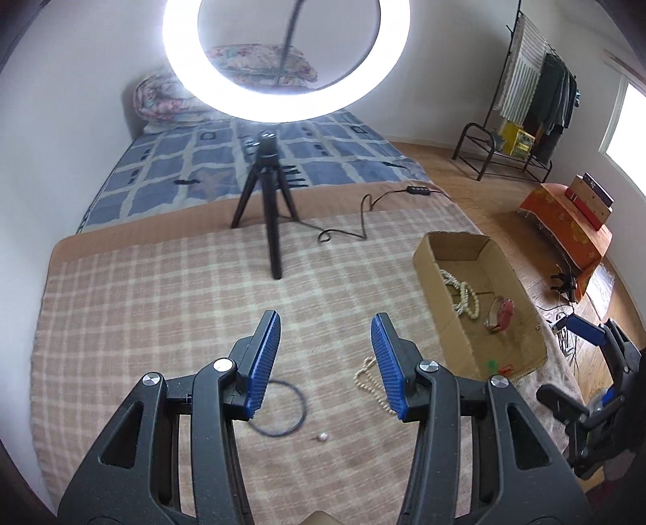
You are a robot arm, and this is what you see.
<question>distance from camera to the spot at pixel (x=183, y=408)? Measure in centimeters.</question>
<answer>about 6 cm</answer>
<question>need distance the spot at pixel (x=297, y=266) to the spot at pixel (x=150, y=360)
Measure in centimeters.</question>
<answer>about 26 cm</answer>
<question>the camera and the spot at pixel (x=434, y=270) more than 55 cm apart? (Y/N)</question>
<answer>N</answer>
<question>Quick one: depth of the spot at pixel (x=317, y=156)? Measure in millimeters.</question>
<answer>about 686 mm</answer>
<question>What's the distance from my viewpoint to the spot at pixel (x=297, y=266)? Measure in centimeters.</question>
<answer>about 38 cm</answer>
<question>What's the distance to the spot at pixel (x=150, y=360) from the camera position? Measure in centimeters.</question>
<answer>about 24 cm</answer>
